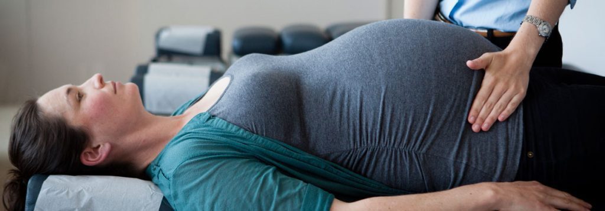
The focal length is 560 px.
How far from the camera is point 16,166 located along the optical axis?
4.15 ft

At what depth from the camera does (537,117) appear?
1.09 m

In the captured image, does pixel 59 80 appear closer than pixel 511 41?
No

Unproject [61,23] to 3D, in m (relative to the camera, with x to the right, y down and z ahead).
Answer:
(-1.62, -0.55, 3.76)

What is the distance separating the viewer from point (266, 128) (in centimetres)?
112

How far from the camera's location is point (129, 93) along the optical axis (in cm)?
128

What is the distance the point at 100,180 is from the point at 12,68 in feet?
9.33

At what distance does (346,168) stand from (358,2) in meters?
2.85

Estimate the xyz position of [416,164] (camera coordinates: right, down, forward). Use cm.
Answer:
(23, 12, 112)

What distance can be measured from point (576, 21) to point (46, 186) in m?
1.74

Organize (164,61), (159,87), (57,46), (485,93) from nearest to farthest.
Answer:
(485,93) < (159,87) < (164,61) < (57,46)

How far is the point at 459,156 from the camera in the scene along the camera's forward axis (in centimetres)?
110

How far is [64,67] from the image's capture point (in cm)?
383

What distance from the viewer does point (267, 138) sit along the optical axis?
111cm

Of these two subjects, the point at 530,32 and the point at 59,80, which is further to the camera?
the point at 59,80

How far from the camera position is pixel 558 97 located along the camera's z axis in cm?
111

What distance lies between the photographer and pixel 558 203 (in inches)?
41.7

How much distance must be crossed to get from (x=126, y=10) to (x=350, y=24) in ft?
5.46

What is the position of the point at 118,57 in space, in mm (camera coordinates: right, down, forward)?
(-1280, -337, 3887)

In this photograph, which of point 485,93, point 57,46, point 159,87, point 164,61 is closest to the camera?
point 485,93

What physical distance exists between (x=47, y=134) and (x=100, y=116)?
0.37 ft

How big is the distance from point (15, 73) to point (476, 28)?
3.24 m

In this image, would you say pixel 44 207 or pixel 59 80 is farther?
pixel 59 80
